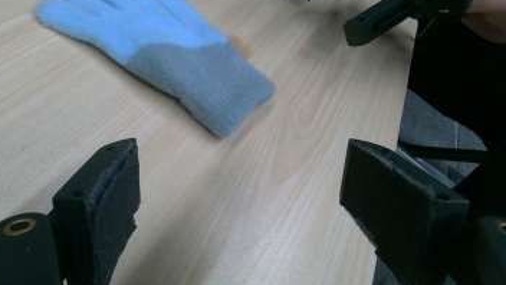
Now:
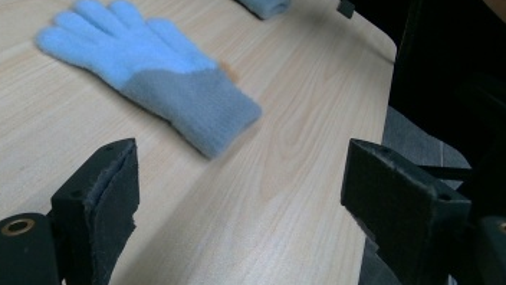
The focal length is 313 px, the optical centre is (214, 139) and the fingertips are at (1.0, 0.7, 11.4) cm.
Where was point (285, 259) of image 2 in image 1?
[299, 244]
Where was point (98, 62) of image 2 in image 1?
[101, 36]
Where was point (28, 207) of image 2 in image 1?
[29, 189]
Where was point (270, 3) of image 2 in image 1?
out of view
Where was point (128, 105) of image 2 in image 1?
[134, 82]
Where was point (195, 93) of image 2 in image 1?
[205, 68]
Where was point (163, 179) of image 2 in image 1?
[171, 159]
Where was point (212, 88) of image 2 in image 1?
[222, 63]
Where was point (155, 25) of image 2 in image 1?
out of view
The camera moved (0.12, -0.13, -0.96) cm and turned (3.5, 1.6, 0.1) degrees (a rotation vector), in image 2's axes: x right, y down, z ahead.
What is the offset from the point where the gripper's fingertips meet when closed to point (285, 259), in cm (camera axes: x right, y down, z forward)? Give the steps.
Match in image 1: (299, 244)
Lens distortion: small
With the camera's turn undone = (299, 244) rotated by (-3.5, -1.6, -0.1) degrees = (292, 265)
Shift in x = 292 - 285 = 7 px, too small to triangulate
Depth ≈ 16.1 cm
Right of the camera = (x - centre x) · depth / focal length = (285 - 214) · 16.1 / 313 = 3.7 cm
Down from the camera = (y - centre y) · depth / focal length = (259 - 139) · 16.1 / 313 = 6.2 cm
From the fingertips = (right, down, depth) - fingertips = (3.7, 6.2, 16.1) - (1.0, 0.7, 11.4) = (2.7, 5.5, 4.7) cm
Between the fingers? no
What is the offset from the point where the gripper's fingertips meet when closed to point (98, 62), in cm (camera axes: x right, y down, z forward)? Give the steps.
Match in image 1: (101, 36)
Lens distortion: small
With the camera's turn undone = (101, 36) rotated by (-3.5, -1.6, -0.1) degrees = (93, 56)
Shift in y = 56 - 62 = -6 px, too small to triangulate
Depth ≈ 17.4 cm
Right of the camera = (x - centre x) · depth / focal length = (98 - 214) · 17.4 / 313 = -6.4 cm
Down from the camera = (y - centre y) · depth / focal length = (62 - 139) · 17.4 / 313 = -4.3 cm
From the fingertips = (right, down, depth) - fingertips = (-6.4, -4.3, 17.4) - (1.0, 0.7, 11.4) = (-7.4, -5.0, 6.0) cm
Between the fingers? no
